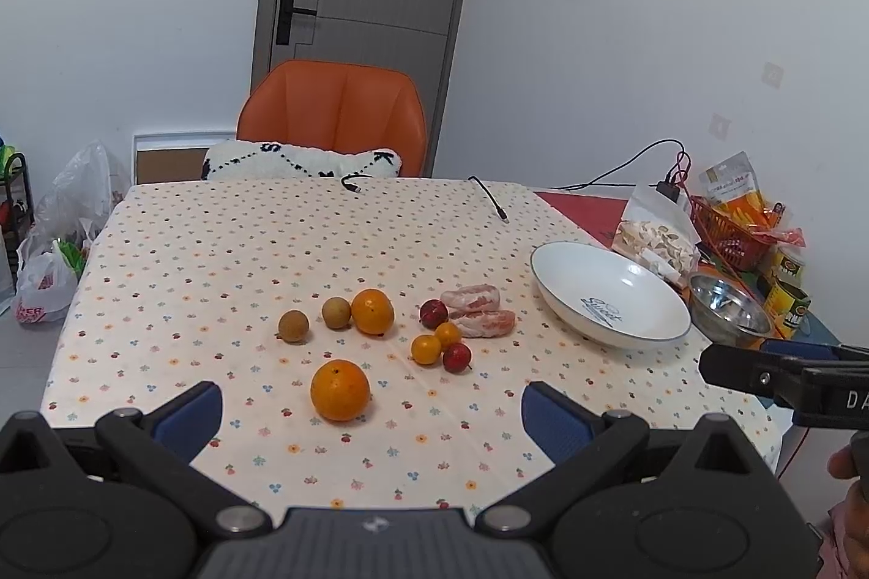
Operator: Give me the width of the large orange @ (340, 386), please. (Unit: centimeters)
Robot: 4.1 cm.
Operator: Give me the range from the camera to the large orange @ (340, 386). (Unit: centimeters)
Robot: 30.1 cm.
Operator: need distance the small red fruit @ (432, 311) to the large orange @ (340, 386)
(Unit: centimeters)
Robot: 14.2 cm.
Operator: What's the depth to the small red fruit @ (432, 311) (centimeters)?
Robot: 41.3 cm.
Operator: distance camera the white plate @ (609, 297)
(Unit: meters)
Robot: 0.510 m.
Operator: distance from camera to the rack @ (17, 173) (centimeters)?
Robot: 139.0 cm.
